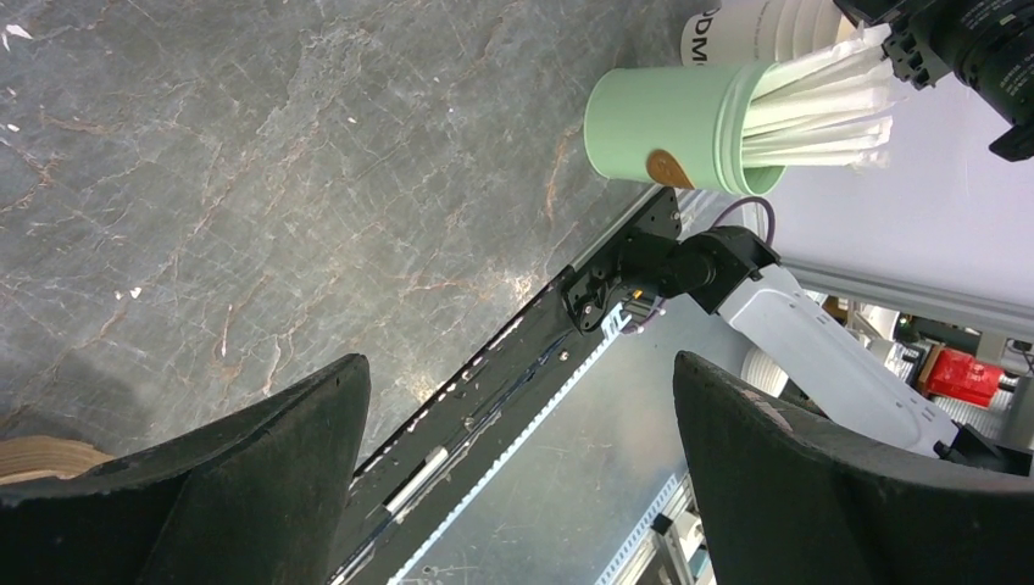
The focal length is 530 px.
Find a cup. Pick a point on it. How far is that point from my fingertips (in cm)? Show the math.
Where the fingertips would meet: at (518, 360), depth ≈ 14.9 cm
Cup: at (666, 112), depth ≈ 43.5 cm
Forward = object depth - fingertip depth = 43.5 - 14.9 = 28.6 cm
Right of the fingertips ≈ 11.9 cm
Down from the fingertips ≈ -16.9 cm
Total distance = sqrt(forward^2 + right^2 + down^2) = sqrt(28.6^2 + 11.9^2 + (-16.9)^2) = 35.3 cm
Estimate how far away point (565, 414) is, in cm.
58.9
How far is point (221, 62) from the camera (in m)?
0.288
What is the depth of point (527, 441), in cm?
55.6
